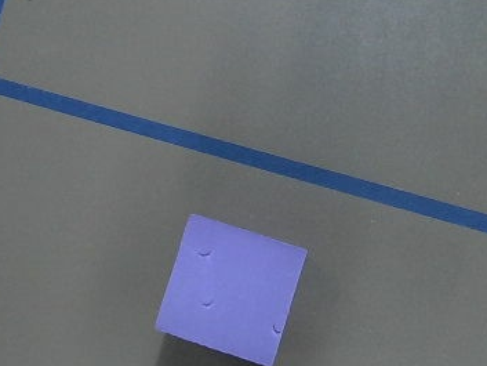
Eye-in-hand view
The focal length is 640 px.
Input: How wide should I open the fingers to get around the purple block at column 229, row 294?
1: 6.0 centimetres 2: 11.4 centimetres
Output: 1
